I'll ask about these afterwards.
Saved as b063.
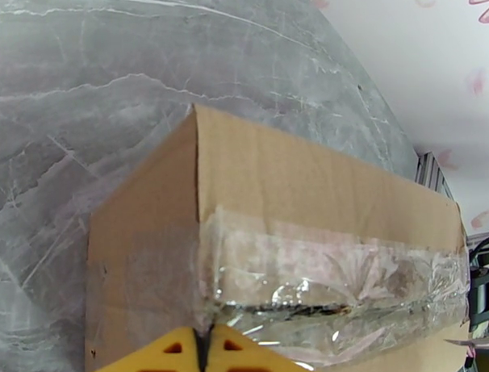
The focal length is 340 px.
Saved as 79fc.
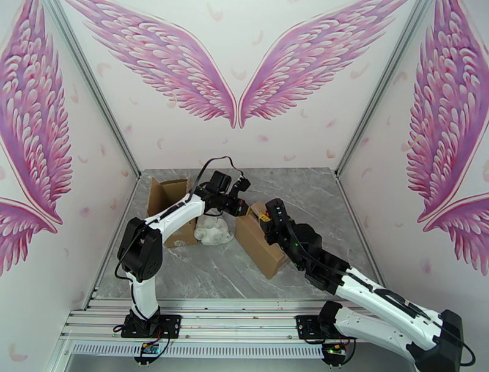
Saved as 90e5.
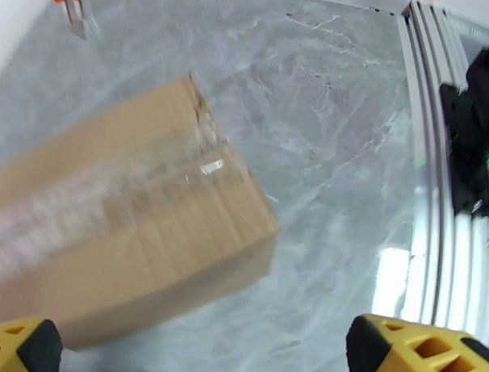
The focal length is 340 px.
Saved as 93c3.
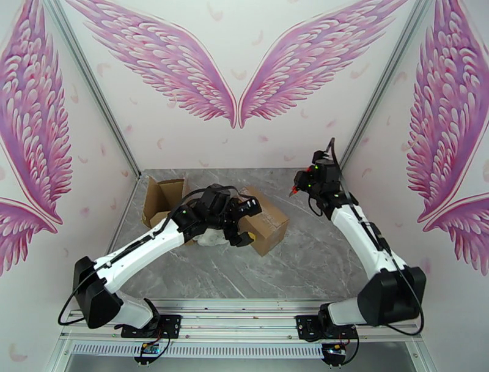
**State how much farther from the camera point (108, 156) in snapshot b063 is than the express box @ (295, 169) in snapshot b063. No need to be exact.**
About 0.12 meters

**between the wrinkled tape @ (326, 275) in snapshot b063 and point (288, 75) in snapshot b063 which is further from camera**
Point (288, 75) in snapshot b063

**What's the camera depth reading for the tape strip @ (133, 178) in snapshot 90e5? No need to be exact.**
About 0.20 meters

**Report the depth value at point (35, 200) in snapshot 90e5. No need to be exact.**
About 0.20 meters

